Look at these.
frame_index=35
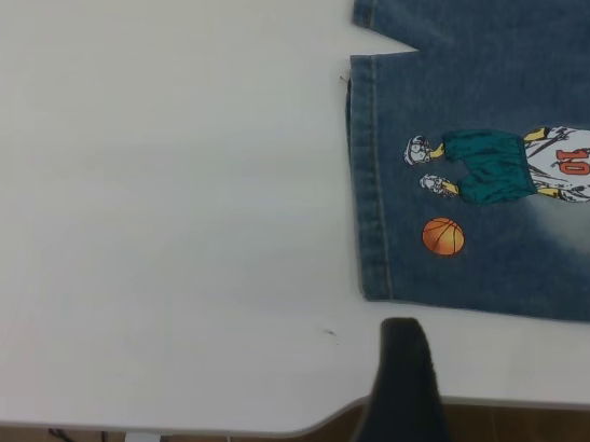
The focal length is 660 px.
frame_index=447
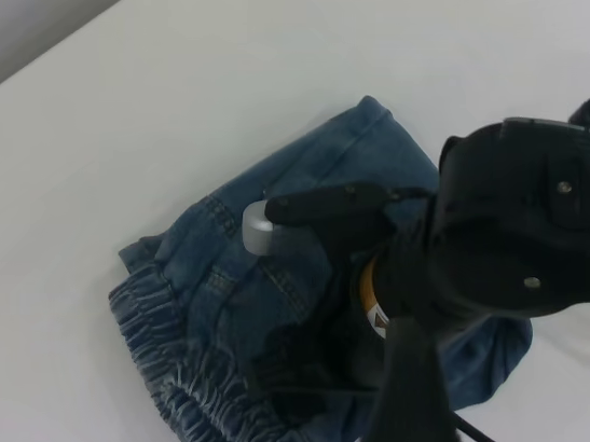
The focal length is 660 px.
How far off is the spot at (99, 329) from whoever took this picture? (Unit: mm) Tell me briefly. 484mm, roughly.
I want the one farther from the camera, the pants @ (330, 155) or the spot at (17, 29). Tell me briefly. The spot at (17, 29) is more distant.
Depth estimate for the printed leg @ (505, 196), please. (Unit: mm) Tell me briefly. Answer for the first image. That's 464mm.
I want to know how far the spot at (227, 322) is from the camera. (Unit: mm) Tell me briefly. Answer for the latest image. Looks like 454mm.
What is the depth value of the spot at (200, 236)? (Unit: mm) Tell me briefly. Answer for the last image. Its depth is about 479mm.
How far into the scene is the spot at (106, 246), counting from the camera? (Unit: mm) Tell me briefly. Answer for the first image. It's about 483mm away.
